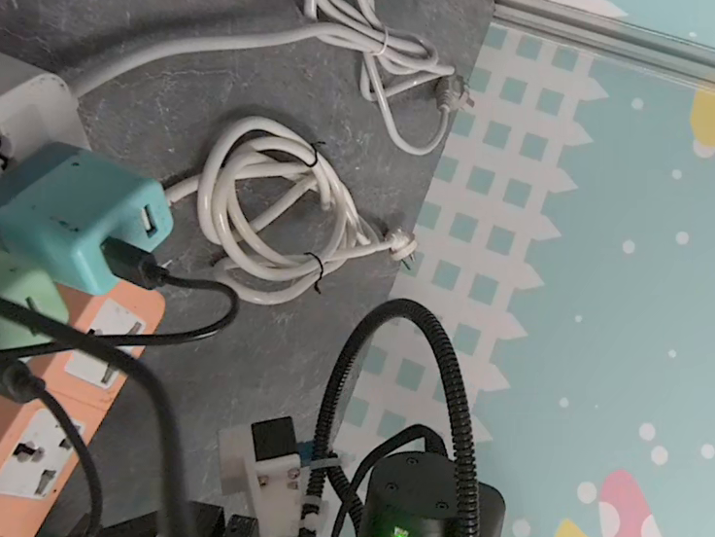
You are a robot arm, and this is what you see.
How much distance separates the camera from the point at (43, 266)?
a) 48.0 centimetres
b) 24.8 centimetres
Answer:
b
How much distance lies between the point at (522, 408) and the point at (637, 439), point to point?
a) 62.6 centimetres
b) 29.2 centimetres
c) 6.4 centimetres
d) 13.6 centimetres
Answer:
d
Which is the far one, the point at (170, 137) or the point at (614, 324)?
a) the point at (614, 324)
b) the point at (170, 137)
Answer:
a
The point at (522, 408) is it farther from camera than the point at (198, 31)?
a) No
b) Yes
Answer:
b
